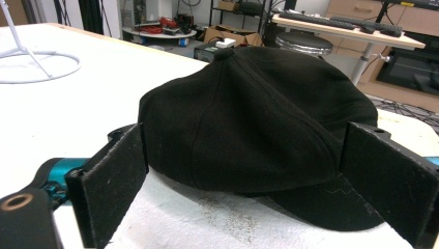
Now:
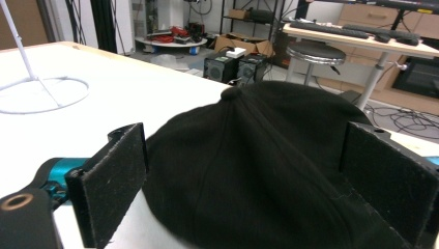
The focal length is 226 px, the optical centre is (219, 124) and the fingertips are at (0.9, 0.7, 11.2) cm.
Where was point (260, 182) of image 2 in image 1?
[253, 124]
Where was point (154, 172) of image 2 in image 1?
[151, 121]
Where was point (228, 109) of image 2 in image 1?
[221, 67]
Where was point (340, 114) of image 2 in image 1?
[326, 78]
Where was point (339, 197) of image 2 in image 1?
[325, 131]
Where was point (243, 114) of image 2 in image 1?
[236, 70]
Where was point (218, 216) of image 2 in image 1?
[215, 153]
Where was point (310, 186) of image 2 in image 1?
[299, 125]
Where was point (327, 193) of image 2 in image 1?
[315, 129]
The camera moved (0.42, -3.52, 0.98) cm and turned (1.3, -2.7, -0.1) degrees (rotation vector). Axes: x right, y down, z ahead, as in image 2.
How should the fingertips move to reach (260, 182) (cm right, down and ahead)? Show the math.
In image 1: (253, 124)
Lens distortion: small
Corrected for the turn = (253, 124) rotated by (-1.3, 2.7, 0.1) degrees = (264, 129)
Shift in y = 129 - 182 = -53 px
Pixels from centre = 129 - 124 = 5 px
Depth = (focal length × move down - pixels from centre × move ahead) / shift = (226 × (-3.52) - 5 × 0.98) / (-53) = (-795.52 - 4.9) / (-53) = -800.42 / (-53) = 15.1 cm
Right of the camera = (x - centre x) × depth / focal length = (260 - 219) × 15.1 / 226 = 2.7 cm
Down from the camera = (y - centre y) × depth / focal length = (182 - 124) × 15.1 / 226 = 3.9 cm
Offset = (right, down, depth) - fingertips = (2.7, 3.9, 15.1) - (0.9, 0.7, 11.2) = (1.8, 3.2, 3.9) cm
Between the fingers? no
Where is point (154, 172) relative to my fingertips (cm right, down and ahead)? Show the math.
In image 1: (151, 121)
Lens distortion: small
Corrected for the turn = (151, 121) rotated by (-1.3, 2.7, 0.1) degrees = (162, 126)
Shift in y = 126 - 172 = -46 px
Pixels from centre = 126 - 124 = 2 px
Depth = (focal length × move down - pixels from centre × move ahead) / shift = (226 × (-3.52) - 2 × 0.98) / (-46) = (-795.52 - 1.96) / (-46) = -797.48 / (-46) = 17.3 cm
Right of the camera = (x - centre x) × depth / focal length = (154 - 219) × 17.3 / 226 = -5.0 cm
Down from the camera = (y - centre y) × depth / focal length = (172 - 124) × 17.3 / 226 = 3.7 cm
Offset = (right, down, depth) - fingertips = (-5.0, 3.7, 17.3) - (0.9, 0.7, 11.2) = (-5.9, 3.0, 6.1) cm
Between the fingers? no
